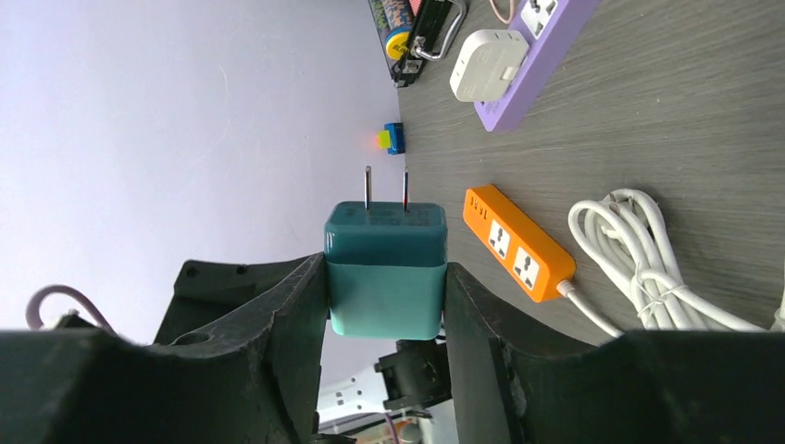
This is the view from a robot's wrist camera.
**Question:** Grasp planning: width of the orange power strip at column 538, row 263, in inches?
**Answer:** Roughly 2.3in.

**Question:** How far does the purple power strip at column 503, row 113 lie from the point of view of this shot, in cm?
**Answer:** The purple power strip at column 503, row 113 sits about 39.5cm away.

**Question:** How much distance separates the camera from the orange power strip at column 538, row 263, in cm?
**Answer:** The camera is 37.8cm from the orange power strip at column 538, row 263.

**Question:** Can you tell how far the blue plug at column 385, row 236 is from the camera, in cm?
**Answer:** 12.9cm from the camera.

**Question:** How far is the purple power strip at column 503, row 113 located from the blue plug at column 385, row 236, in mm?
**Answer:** 309mm or so.

